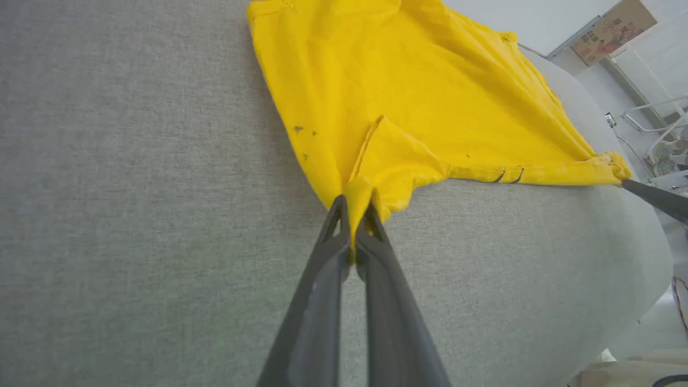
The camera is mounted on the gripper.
depth of the white wall at pixel (537, 21) = 119.3 centimetres
depth to the cardboard box at pixel (613, 29) = 198.6 centimetres
range to the surface at (252, 39) = 17.9 centimetres
estimated 3D distance, the white wall at pixel (537, 21) to the cardboard box at pixel (613, 29) = 158.3 centimetres
farther object (the surface at (368, 93) | the surface at (414, 263)) = The surface at (368, 93)
